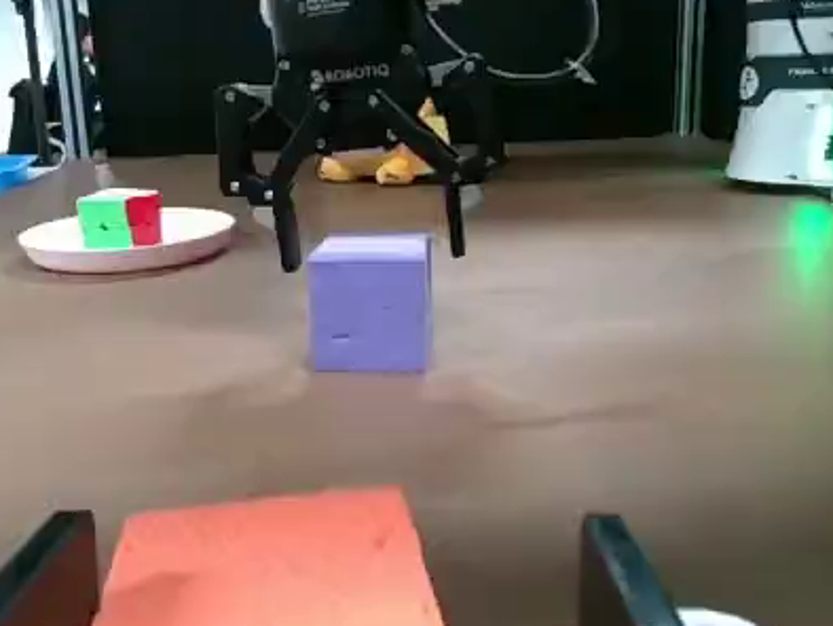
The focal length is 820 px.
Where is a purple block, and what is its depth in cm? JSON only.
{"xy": [366, 280], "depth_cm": 41.3}
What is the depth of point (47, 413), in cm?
38.7
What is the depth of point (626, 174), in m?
1.10
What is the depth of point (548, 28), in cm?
154.1
